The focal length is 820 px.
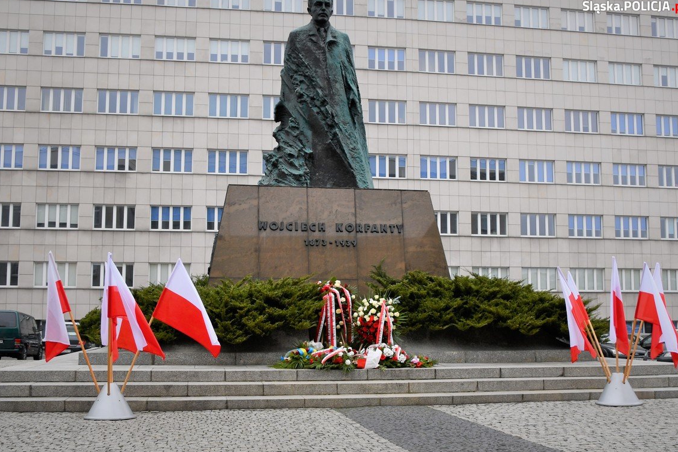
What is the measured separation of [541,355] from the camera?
14493 mm

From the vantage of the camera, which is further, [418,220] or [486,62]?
[486,62]

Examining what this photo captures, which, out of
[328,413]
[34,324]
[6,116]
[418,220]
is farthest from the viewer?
[6,116]

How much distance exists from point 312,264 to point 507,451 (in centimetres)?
777

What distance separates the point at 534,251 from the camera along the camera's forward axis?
49.3 m

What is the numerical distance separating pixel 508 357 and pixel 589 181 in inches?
1529

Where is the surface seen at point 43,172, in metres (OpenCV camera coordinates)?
(-16.47, -3.00, 45.82)

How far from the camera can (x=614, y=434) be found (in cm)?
925

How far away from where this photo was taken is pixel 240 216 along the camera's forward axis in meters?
15.6

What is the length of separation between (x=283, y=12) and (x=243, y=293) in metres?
37.4

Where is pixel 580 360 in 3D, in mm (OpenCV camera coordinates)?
(4376, 2437, 14874)

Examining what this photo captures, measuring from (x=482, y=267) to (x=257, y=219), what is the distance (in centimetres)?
3497

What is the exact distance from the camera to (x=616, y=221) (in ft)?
167

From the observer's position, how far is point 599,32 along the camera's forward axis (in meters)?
52.2

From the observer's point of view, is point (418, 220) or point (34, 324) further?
point (34, 324)

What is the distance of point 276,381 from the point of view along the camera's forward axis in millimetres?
12211

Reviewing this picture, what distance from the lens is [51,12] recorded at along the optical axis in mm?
46894

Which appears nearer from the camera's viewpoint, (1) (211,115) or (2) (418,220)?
(2) (418,220)

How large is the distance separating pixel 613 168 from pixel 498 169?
7611 millimetres

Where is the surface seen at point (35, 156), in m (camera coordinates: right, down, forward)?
(-16.95, -3.88, 45.94)

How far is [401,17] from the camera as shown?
163 feet

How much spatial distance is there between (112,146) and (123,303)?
122 ft

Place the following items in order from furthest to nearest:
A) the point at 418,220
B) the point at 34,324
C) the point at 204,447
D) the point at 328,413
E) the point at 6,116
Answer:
1. the point at 6,116
2. the point at 34,324
3. the point at 418,220
4. the point at 328,413
5. the point at 204,447
